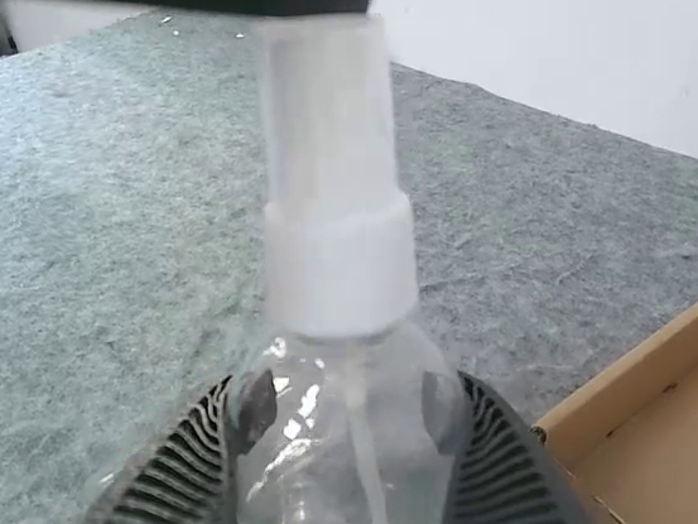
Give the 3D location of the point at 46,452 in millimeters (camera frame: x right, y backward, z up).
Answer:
(-130, -250, -82)

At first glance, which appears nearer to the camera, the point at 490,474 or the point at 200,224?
the point at 490,474

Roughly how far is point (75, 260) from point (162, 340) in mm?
92

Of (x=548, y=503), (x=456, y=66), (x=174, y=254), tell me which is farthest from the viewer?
(x=456, y=66)

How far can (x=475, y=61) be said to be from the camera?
1.614 ft

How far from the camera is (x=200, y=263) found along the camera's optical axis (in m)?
0.34

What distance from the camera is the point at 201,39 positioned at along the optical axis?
56.0 cm

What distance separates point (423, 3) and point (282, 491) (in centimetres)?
49.0

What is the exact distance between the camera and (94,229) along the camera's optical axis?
0.36 m

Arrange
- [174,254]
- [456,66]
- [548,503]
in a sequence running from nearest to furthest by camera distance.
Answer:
[548,503], [174,254], [456,66]

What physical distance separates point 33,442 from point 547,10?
43.2cm

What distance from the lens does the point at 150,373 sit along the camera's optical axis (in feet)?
0.92

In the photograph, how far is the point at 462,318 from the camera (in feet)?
1.01

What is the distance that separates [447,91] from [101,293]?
33.0 cm

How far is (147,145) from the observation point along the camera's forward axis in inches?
16.60

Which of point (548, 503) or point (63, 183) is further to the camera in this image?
point (63, 183)

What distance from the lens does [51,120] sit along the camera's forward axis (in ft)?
1.50

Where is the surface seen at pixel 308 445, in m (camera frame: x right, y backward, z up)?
(-0.007, -0.096, -0.031)

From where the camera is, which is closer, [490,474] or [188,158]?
[490,474]

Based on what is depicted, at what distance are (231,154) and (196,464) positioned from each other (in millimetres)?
341

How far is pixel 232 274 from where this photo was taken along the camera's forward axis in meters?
0.33

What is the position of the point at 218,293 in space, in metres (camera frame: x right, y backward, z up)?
(-0.073, -0.321, -0.018)

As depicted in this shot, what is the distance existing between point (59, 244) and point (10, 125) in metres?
0.17
